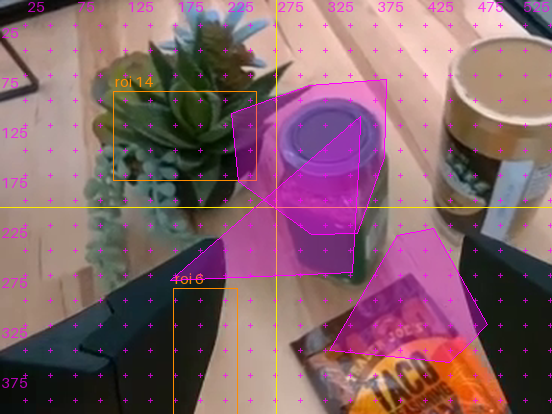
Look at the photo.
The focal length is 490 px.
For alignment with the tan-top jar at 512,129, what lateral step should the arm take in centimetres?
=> right 7.6 cm
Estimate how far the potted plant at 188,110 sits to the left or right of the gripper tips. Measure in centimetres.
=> left 7.0 cm
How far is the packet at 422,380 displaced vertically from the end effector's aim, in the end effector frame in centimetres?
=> down 12.3 cm
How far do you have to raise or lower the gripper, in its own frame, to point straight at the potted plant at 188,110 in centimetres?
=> up 0.1 cm
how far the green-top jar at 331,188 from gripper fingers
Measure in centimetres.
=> 10.1 cm
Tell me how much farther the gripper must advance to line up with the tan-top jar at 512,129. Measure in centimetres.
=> 10.1 cm
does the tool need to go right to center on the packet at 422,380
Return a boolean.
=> true
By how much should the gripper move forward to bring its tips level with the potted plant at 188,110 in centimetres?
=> 14.6 cm
